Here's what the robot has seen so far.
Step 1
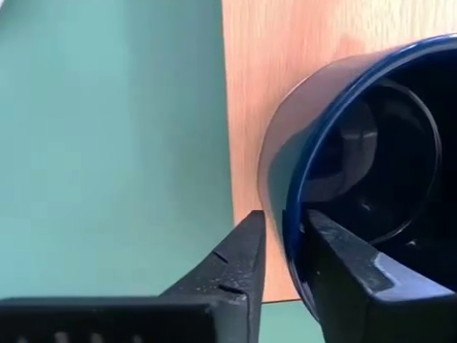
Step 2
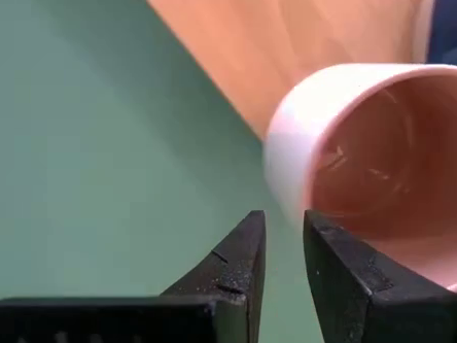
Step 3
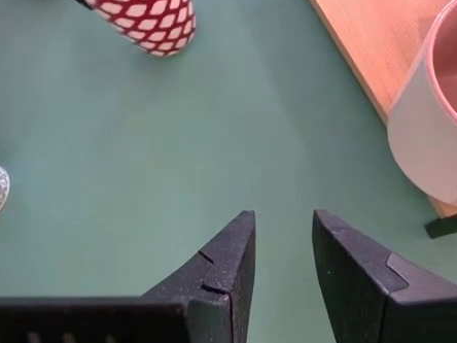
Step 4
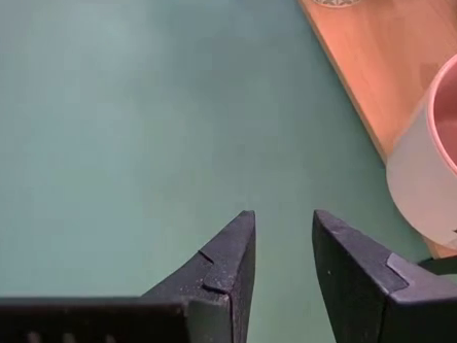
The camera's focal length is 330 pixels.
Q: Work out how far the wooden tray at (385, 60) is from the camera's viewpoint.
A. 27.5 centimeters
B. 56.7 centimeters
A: A
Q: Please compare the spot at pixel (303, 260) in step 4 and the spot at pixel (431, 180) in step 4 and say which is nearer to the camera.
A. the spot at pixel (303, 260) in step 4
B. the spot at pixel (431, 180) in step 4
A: B
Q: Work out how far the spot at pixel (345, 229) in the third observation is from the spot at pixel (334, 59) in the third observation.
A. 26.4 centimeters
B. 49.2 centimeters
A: A
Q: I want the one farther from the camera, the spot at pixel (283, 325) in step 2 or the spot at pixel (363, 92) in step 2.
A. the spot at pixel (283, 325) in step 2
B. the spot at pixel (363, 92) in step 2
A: A
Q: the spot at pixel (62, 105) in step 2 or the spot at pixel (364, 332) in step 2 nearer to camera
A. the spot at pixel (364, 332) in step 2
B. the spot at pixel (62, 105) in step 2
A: A
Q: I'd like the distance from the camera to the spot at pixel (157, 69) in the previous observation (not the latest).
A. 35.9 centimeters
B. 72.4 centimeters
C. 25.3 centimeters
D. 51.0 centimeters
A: A
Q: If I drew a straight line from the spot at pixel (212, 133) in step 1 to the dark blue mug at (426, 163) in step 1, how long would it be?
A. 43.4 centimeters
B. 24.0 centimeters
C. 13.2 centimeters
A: C
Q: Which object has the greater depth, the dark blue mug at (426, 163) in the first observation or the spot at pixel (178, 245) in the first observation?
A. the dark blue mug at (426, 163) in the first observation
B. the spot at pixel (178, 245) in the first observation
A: B
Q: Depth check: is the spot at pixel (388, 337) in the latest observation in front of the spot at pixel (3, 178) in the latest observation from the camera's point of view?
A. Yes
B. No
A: A
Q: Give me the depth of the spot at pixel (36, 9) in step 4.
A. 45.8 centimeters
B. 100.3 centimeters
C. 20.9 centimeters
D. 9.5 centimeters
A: A
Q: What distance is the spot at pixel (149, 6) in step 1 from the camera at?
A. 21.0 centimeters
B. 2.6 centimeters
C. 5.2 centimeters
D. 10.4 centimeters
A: A
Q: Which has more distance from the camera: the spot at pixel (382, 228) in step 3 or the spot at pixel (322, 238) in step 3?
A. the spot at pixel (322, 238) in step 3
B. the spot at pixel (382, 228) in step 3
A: B
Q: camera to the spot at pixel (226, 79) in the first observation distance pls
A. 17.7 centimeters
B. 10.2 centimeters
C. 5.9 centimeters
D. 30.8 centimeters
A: A
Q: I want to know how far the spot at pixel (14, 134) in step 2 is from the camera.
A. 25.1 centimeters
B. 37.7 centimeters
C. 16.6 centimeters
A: A
